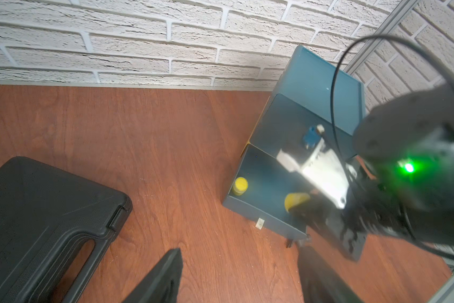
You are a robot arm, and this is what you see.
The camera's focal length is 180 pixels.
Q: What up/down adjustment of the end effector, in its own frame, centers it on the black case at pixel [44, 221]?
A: down: 11.5 cm
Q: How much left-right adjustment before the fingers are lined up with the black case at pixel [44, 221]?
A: left: 28.7 cm
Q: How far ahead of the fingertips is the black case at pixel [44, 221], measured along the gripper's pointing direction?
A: 12.6 cm
